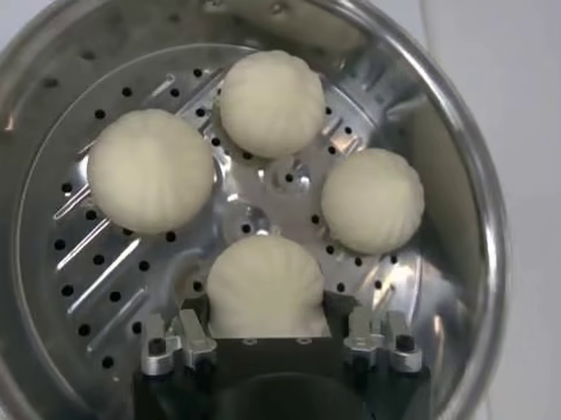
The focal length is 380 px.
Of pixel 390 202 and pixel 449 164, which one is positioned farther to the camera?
pixel 449 164

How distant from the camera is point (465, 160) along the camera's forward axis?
258 millimetres

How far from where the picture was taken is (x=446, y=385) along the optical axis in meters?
0.22

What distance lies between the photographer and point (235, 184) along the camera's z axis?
0.26 m

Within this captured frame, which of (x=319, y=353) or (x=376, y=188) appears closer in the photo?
(x=319, y=353)

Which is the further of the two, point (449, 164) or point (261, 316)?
point (449, 164)

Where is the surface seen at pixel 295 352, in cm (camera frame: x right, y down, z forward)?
(0.6, 5.9, 15.7)

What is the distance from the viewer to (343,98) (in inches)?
11.84

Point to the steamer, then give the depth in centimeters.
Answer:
(224, 206), 25.6 centimeters

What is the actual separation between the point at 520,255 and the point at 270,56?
37.5 cm

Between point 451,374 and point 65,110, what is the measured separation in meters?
0.28

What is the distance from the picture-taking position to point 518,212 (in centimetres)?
45.0

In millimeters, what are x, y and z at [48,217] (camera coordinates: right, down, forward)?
(-141, 4, 216)

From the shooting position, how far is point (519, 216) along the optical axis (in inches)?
17.66

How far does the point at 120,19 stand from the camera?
21.6cm

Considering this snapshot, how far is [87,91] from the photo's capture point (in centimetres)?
24.1

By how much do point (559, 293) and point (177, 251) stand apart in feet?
1.29

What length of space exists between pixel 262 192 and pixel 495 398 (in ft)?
1.32
